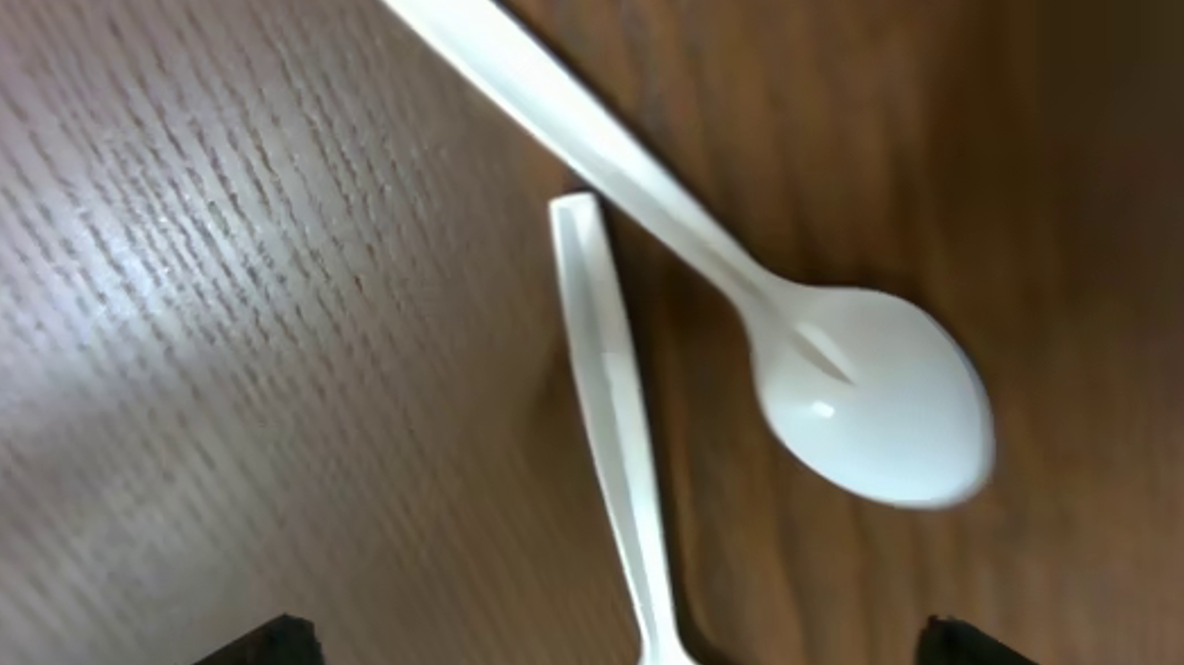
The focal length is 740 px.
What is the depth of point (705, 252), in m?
0.139
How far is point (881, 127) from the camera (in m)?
0.133
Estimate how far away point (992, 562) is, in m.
0.170
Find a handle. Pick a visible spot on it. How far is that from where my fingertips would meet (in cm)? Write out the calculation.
Where the fingertips would meet: pixel (602, 659), depth ~ 9.5 cm
Handle: pixel (601, 351), depth ~ 14.4 cm
Forward = object depth - fingertip depth = 14.4 - 9.5 = 4.9 cm
Right of the fingertips ~ -0.1 cm
Down from the fingertips ~ -4.3 cm
Distance = sqrt(forward**2 + right**2 + down**2) = sqrt(4.9**2 + (-0.1)**2 + (-4.3)**2) = 6.5 cm
